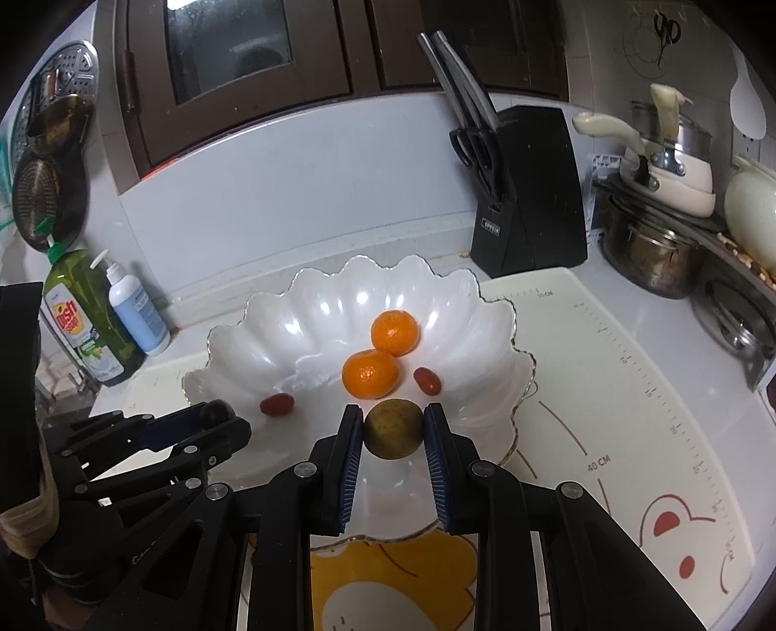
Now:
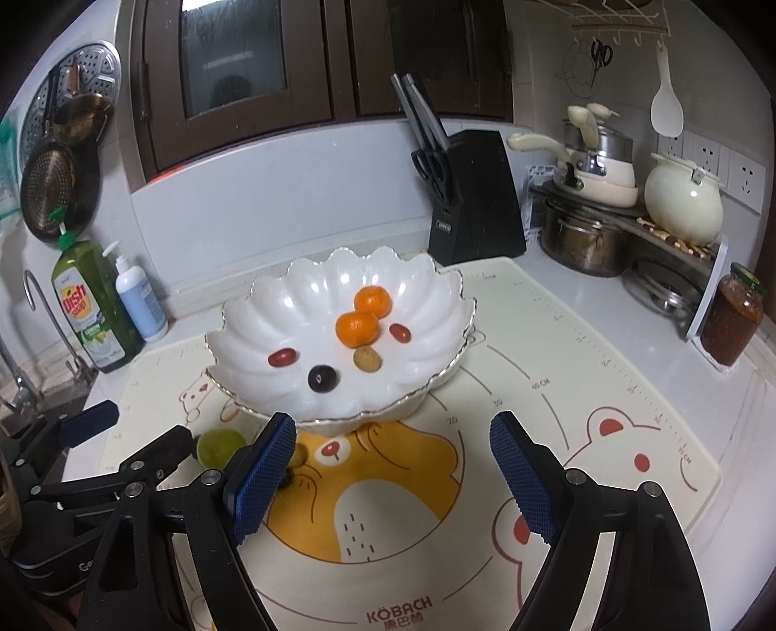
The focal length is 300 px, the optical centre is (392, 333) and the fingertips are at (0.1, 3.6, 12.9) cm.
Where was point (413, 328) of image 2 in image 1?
[445, 376]
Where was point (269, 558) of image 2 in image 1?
out of view
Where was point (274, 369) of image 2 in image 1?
[266, 419]
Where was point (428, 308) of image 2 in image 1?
[468, 350]
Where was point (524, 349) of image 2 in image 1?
[583, 408]
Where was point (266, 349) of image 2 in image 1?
[260, 391]
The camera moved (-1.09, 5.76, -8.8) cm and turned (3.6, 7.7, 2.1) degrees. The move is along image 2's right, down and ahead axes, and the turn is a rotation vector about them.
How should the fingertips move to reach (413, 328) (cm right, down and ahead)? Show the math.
In image 1: (445, 376)
Lens distortion: small
With the camera's turn undone = (445, 376) rotated by (-3.6, -7.7, -2.1) degrees = (406, 393)
Parallax in y = 393 − 328 = 65 px
Pixels from centre = 393 − 333 = 60 px
Depth = (focal length × move down − pixels from centre × move ahead) / parallax = (300 × 5.76 − 60 × (-8.8)) / 65 = (1728 − (-528)) / 65 = 2256 / 65 = 34.7 cm
Right of the camera = (x − centre x) × depth / focal length = (413 − 392) × 34.7 / 300 = 2.4 cm
Down from the camera = (y − centre y) × depth / focal length = (328 − 333) × 34.7 / 300 = -0.6 cm
Offset = (right, down, depth) − fingertips = (2.4, -0.6, 34.7) − (0.1, 3.6, 12.9) = (2.3, -4.2, 21.8) cm
Between the fingers? no
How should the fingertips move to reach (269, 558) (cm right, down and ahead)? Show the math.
In image 1: out of view, so can't triangulate
Depth by eye ≈ 16.7 cm
Right of the camera ≈ -9.4 cm
Down from the camera ≈ 17.2 cm
Offset = (right, down, depth) − fingertips = (-9.4, 17.2, 16.7) − (0.1, 3.6, 12.9) = (-9.5, 13.6, 3.8) cm
Between the fingers? no
